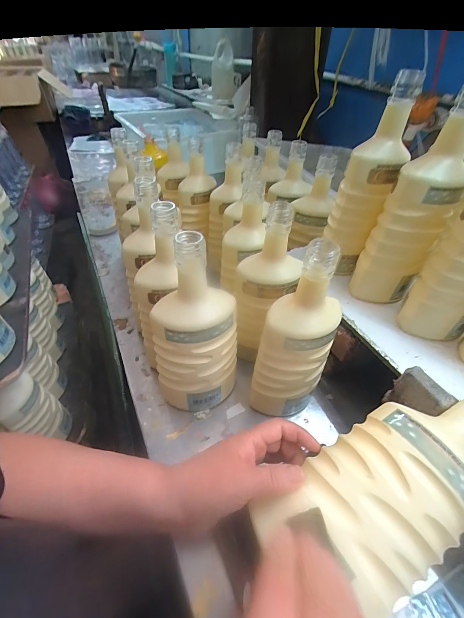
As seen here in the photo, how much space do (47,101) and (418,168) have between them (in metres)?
1.615

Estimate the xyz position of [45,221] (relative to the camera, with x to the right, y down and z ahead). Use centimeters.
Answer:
(-78.9, -36.9, 121.0)

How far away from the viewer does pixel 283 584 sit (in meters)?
0.149

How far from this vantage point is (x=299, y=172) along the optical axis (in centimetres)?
56.2

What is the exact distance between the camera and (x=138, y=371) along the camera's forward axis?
1.521 ft

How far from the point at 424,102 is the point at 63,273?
1.415 metres

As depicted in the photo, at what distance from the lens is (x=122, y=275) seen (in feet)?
2.093

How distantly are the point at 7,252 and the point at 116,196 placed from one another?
26.6cm

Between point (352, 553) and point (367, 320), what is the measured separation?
268 mm

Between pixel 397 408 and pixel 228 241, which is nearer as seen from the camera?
pixel 397 408

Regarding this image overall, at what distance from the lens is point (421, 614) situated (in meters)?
0.275

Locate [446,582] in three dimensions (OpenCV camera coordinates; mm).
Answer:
(218, 278, 291)

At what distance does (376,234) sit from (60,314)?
2.809ft

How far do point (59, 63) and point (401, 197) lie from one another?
1.540 metres

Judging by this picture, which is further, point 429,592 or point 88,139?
point 88,139

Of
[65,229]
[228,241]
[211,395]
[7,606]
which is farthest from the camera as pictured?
[65,229]

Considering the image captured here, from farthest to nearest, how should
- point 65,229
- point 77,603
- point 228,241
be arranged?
point 65,229 → point 228,241 → point 77,603

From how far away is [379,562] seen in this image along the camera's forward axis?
20.0cm

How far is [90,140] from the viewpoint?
1069 mm

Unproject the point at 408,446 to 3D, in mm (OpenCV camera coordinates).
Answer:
(143, 111, 232)

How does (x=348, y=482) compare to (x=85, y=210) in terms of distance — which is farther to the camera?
(x=85, y=210)

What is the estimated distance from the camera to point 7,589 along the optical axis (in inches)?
6.86

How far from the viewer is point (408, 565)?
7.89 inches
